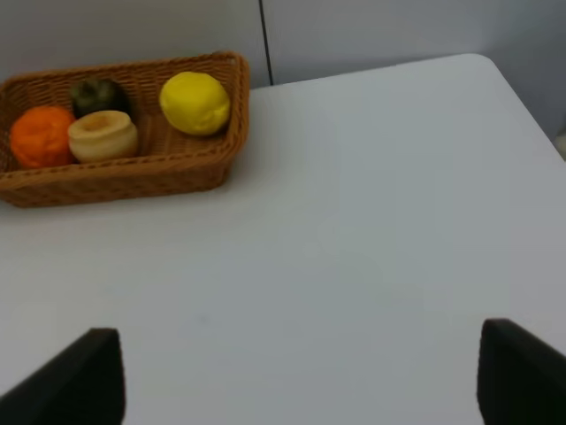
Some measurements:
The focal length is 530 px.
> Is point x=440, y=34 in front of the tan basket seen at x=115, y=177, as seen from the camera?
Nope
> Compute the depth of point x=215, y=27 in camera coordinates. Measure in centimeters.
Looks like 68.0 centimeters.
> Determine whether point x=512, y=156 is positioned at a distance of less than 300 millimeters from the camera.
Nope
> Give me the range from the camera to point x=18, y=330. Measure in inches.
Roughly 18.5 inches.
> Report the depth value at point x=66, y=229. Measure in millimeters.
It's 553 millimeters away.
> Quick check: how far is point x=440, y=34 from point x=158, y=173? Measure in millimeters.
Straight line: 421 millimeters.
